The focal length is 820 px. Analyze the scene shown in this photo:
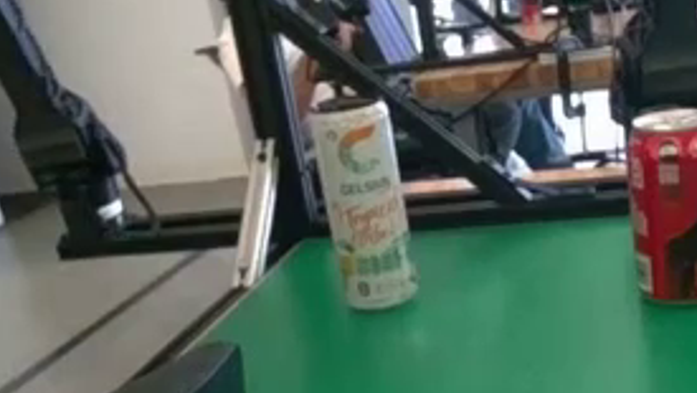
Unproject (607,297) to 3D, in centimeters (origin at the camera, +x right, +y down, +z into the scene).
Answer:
(18.8, 7.4, 57.8)

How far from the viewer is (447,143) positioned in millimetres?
783

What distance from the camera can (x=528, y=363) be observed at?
50.9 centimetres

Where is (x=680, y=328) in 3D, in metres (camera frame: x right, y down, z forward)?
(0.217, 0.086, 0.512)

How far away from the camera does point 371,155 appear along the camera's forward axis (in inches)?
24.11

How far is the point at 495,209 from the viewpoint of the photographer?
0.785m

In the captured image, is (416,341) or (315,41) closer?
(416,341)

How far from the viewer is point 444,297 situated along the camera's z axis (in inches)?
25.06

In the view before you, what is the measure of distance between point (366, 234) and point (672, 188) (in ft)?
0.743

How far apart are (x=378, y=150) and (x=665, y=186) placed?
20.9cm

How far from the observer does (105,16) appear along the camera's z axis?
14.483 feet

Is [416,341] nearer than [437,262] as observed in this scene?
Yes

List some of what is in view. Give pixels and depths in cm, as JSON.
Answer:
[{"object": "white-and-green can", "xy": [368, 196], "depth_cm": 61.6}]

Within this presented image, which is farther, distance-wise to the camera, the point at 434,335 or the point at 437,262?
the point at 437,262

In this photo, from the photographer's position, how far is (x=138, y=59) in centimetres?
442.1

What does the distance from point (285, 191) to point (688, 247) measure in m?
0.396

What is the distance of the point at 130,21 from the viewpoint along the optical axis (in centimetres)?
438.6

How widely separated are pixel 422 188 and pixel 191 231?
233 millimetres
